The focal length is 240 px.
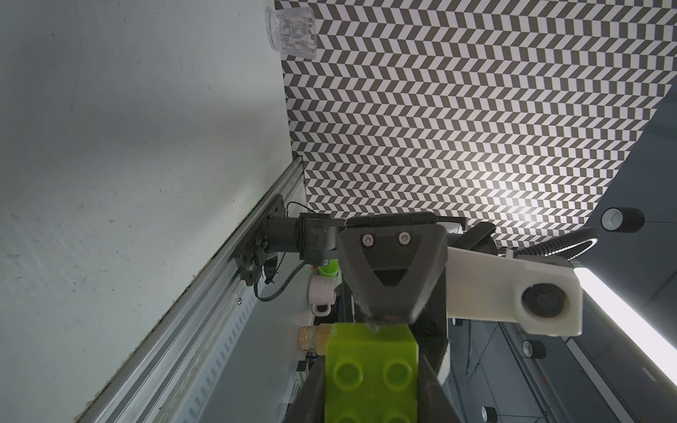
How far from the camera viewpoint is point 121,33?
0.186m

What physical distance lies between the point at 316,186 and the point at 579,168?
29.21 inches

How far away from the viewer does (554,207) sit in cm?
71.8

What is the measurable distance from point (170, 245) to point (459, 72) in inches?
25.55

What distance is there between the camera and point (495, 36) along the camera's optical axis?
0.524m

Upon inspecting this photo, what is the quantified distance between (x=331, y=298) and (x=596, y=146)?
85.1cm

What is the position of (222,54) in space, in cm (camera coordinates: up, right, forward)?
(21.6, -18.3, 31.5)

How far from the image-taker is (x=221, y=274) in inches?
12.81

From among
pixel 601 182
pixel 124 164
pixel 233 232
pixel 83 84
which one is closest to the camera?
pixel 83 84

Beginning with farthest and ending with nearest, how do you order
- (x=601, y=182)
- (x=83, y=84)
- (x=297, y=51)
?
(x=601, y=182), (x=297, y=51), (x=83, y=84)

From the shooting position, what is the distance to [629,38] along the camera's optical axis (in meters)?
0.515

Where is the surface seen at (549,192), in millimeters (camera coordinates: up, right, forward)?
(98, 558, 697)

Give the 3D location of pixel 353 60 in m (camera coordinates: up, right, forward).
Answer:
(0.373, -0.014, 0.563)

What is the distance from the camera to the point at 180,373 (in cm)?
25.8

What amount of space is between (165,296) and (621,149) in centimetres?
100.9

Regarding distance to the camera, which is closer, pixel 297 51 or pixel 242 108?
pixel 242 108

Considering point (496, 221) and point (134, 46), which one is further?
point (496, 221)

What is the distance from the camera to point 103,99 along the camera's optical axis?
17.5 centimetres

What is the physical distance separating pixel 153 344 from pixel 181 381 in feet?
0.213

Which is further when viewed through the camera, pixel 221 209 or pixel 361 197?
pixel 361 197

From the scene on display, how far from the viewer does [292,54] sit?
46.7 centimetres

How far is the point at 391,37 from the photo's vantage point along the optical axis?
54.0 cm

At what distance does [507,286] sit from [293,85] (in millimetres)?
630
